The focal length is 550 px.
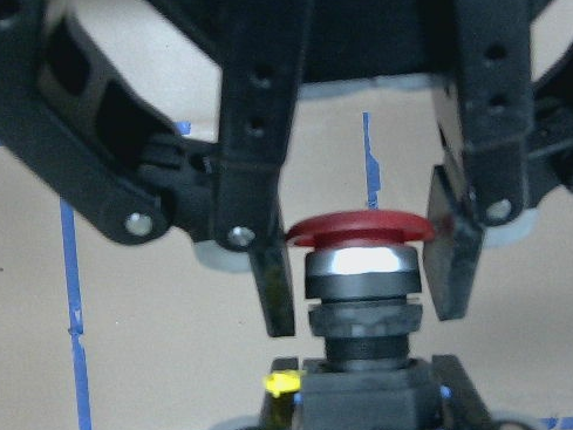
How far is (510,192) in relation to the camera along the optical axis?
0.10 m

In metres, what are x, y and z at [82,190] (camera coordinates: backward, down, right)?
(-0.099, -0.004, -0.036)

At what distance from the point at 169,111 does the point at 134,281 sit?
135mm

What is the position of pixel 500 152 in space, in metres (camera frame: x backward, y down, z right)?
(-0.089, -0.010, 0.036)

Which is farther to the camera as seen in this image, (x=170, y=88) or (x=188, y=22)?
(x=170, y=88)

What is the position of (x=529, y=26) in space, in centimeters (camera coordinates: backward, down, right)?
(-7.3, -2.6, 3.4)

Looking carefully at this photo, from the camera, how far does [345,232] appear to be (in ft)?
0.40

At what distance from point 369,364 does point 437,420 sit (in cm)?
1.9

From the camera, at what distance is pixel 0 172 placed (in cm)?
44.1

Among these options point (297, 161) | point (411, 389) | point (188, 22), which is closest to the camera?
point (188, 22)

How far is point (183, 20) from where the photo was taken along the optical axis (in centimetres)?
7.6

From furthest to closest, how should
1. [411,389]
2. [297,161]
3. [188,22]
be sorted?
[297,161]
[411,389]
[188,22]

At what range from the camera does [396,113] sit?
15.92 inches

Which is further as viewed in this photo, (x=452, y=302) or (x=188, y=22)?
(x=452, y=302)

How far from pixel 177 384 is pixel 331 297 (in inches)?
13.93

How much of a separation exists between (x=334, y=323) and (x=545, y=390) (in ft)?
1.20

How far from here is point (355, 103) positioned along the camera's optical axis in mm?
407

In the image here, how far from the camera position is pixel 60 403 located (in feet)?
1.49

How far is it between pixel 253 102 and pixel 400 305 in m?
0.06

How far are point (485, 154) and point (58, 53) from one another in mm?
74

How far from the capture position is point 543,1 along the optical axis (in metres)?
0.07

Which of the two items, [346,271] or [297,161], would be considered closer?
[346,271]

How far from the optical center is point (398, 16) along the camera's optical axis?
0.252 feet
